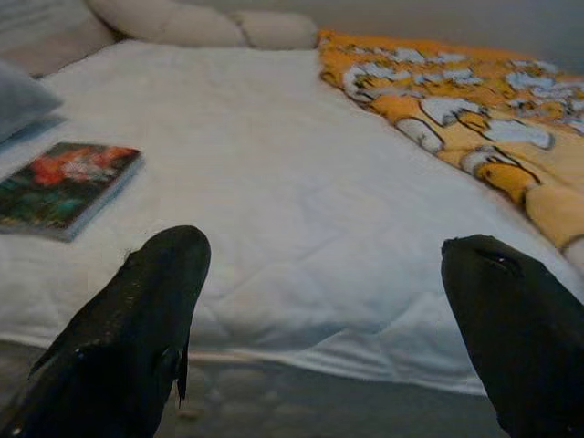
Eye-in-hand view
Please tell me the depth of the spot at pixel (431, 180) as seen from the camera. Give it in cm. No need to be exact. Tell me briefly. 60 cm or so.
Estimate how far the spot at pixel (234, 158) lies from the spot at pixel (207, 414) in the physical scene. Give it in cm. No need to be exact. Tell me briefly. Just about 38 cm.
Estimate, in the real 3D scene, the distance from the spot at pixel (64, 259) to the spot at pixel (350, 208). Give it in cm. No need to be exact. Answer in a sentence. It comes to 36 cm.
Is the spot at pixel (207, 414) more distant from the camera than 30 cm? yes
